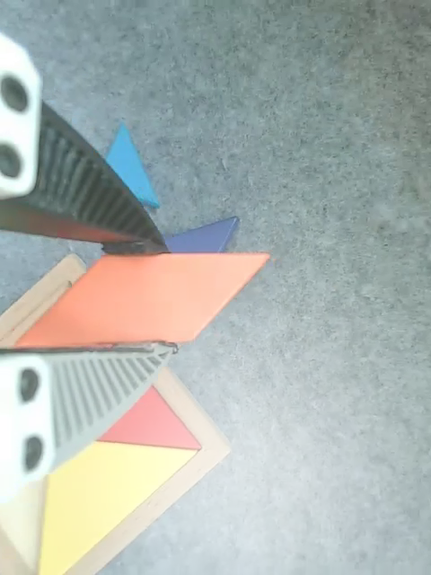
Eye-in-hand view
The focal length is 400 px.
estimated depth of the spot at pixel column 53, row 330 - 5 inches.
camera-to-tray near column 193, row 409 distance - 7 inches.
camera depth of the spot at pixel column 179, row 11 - 9 inches.
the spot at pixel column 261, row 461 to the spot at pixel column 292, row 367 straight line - 2 inches.
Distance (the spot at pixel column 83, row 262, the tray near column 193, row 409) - 4 inches.
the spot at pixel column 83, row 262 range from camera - 8 inches.
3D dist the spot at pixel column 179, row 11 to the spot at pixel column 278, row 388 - 8 inches.
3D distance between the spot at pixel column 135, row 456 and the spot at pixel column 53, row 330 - 3 inches.
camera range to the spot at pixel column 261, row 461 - 7 inches.
